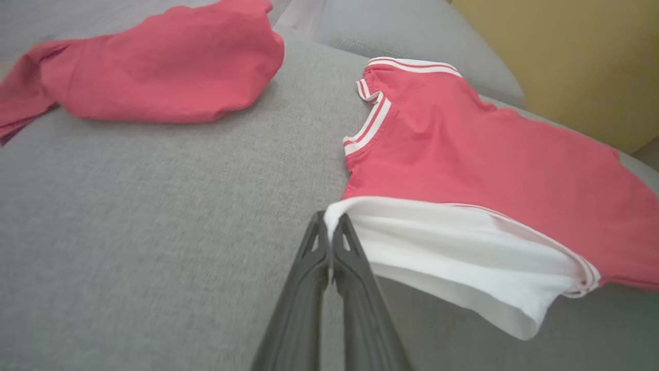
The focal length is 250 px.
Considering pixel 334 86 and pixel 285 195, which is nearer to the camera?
pixel 285 195

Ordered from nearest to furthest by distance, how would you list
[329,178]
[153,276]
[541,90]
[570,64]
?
[153,276] → [329,178] → [570,64] → [541,90]

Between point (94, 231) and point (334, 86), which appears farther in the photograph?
point (334, 86)

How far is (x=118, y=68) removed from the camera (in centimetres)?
19.5

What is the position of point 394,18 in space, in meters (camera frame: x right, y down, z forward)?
(0.169, -0.462, 0.642)

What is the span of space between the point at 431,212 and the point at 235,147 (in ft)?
0.53

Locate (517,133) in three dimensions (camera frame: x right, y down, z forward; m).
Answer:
(0.216, -0.072, 0.282)

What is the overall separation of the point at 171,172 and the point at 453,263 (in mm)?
198

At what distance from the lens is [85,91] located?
18.4 centimetres

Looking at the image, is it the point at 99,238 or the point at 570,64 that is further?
the point at 570,64

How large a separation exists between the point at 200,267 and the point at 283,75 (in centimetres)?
23.5

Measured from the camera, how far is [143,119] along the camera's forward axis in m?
0.20

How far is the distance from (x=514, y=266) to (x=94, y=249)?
0.24m

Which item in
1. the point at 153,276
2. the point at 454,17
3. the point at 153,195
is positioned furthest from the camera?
the point at 454,17

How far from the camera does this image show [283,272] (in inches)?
6.59

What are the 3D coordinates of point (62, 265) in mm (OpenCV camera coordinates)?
(-157, 41, 140)

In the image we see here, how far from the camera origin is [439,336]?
17.1 centimetres

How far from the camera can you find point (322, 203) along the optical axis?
0.656 ft

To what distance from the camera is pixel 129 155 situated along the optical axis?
187 mm

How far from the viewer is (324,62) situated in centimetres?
35.0

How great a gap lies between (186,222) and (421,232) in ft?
0.49

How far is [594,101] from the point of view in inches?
21.92

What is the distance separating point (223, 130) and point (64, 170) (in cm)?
11.4
